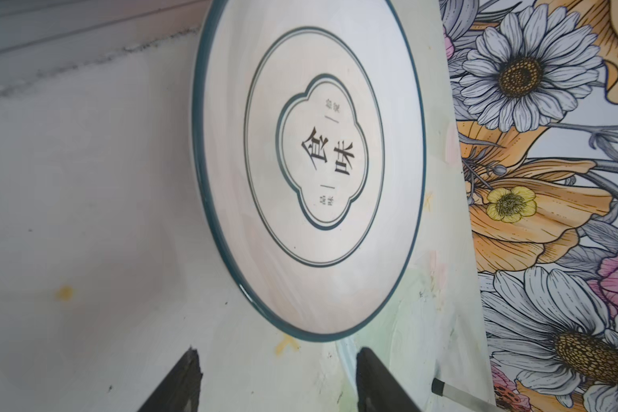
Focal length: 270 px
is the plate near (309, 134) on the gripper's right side yes
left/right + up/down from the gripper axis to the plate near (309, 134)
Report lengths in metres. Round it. 0.02 metres right, then 0.06 metres up
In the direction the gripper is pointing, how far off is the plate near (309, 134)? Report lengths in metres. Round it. 0.10 metres
